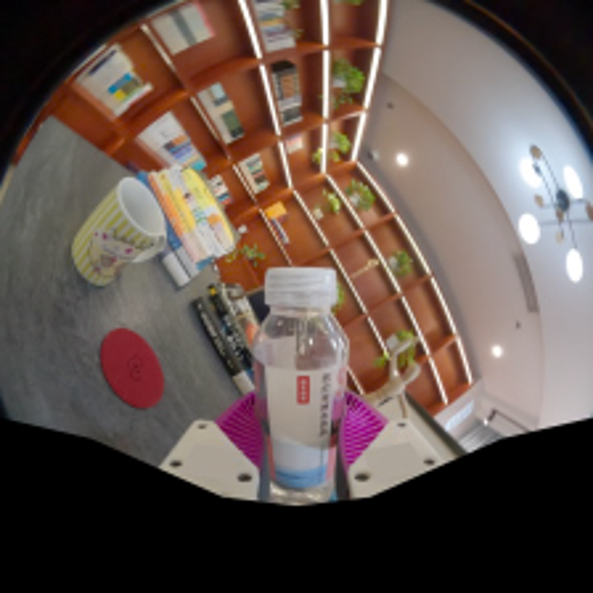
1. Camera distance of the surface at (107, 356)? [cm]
15.2 cm or so.
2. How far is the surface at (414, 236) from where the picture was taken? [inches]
Roughly 91.5 in from the viewpoint.
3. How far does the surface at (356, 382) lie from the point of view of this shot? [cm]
Close to 241.9 cm.
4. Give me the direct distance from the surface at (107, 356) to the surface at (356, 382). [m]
Roughly 2.585 m in a straight line.
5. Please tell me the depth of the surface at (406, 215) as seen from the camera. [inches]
The camera is 91.8 in from the surface at (406, 215).
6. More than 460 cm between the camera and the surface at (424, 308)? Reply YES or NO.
NO
